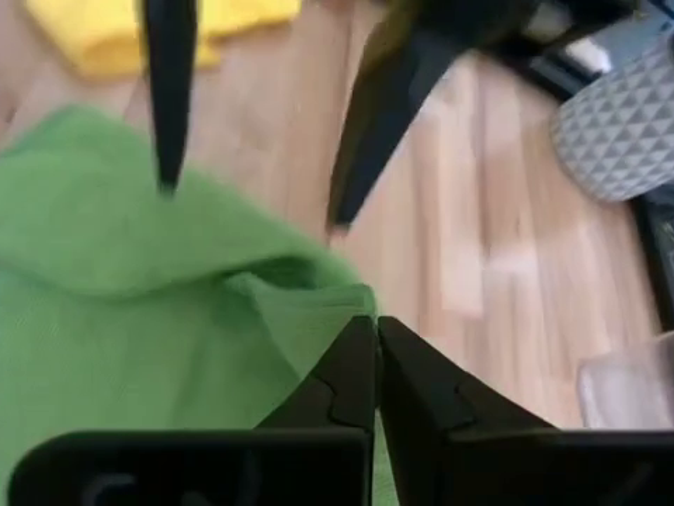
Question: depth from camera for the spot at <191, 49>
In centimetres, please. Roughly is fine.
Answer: 11 centimetres.

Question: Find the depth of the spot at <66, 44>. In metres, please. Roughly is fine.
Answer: 0.24 metres.

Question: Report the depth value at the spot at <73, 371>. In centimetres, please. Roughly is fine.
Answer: 20 centimetres.

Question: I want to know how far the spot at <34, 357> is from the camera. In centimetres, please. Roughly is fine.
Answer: 20 centimetres.

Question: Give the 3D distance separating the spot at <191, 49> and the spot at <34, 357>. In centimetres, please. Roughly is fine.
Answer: 16 centimetres.

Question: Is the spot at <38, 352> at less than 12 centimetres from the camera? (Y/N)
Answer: N.

